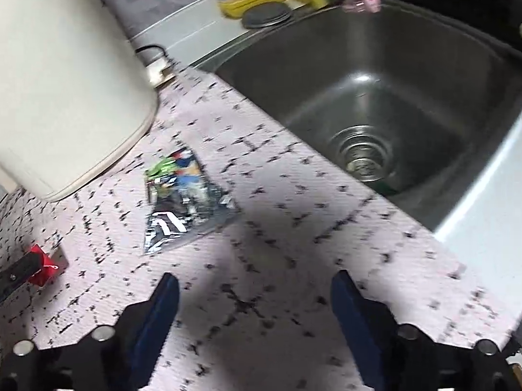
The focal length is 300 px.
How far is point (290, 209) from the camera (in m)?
0.206
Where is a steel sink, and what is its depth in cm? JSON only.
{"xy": [349, 29], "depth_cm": 40.2}
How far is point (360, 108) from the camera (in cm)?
46.5
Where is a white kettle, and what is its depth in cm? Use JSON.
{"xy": [32, 72], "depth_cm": 18.5}
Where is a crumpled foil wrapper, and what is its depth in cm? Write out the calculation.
Pixel: (181, 201)
Opposite edges: (144, 234), (210, 178)
Span in the image = sqrt((210 - 144)**2 + (234 - 178)**2) = 87 px
Physical span ~ 6.6 cm
Distance from the camera = focal length * physical span / span in the image = 300 * 6.6 / 87 = 22.8 cm
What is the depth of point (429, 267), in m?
0.152
